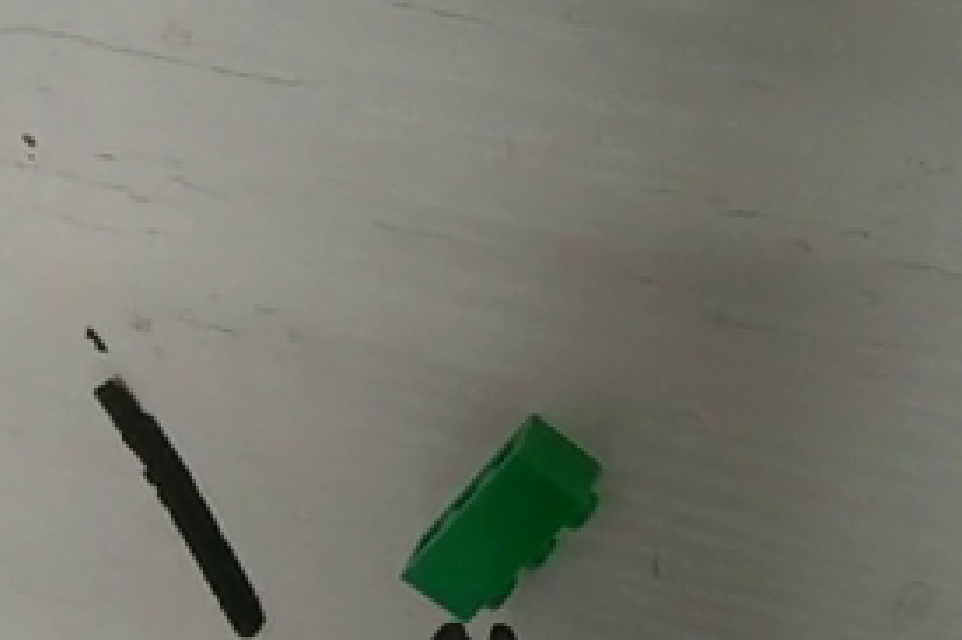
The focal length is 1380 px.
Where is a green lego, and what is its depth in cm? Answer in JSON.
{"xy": [536, 491], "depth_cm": 14.7}
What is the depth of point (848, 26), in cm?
11.9
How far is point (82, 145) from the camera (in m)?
0.144
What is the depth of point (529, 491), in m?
0.148
